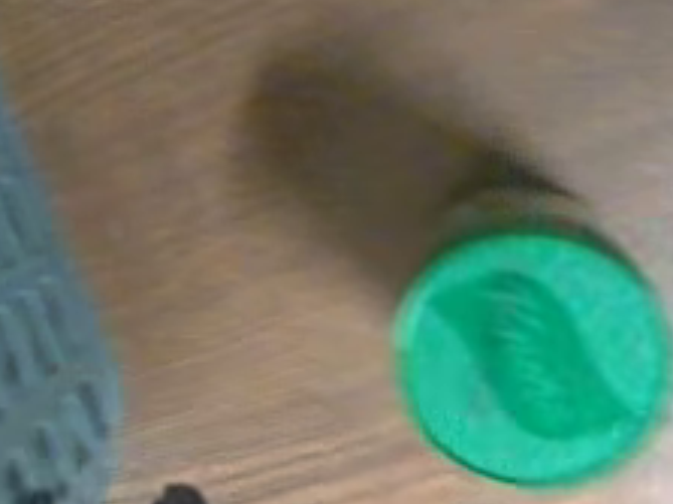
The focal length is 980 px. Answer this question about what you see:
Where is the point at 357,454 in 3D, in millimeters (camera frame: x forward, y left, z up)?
(362, -5, -71)

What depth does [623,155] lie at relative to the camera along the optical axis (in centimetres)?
32.9

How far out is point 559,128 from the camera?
0.330 metres

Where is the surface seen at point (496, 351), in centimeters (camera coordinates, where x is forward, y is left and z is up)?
(26.1, -3.8, -2.4)

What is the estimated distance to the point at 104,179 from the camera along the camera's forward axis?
0.353m

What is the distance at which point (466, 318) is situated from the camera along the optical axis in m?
0.260

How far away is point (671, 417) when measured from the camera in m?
0.344

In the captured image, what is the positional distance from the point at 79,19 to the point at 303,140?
9.2 cm

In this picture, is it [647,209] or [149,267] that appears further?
[149,267]

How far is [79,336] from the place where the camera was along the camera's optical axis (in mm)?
334

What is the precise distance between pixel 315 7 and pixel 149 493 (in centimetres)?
19.2

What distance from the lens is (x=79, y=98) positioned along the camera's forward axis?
34.8 centimetres

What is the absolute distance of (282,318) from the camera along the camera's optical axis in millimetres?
355

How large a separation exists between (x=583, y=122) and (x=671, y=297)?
0.061 metres

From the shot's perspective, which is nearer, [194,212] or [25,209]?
[25,209]

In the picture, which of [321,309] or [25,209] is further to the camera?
[321,309]

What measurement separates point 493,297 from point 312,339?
0.110 metres

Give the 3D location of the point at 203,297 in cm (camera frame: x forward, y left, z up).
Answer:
(35.7, 4.9, -1.6)

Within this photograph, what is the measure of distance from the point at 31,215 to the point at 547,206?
17.0 centimetres

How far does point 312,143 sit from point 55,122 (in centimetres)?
9.5

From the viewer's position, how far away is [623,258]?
262mm
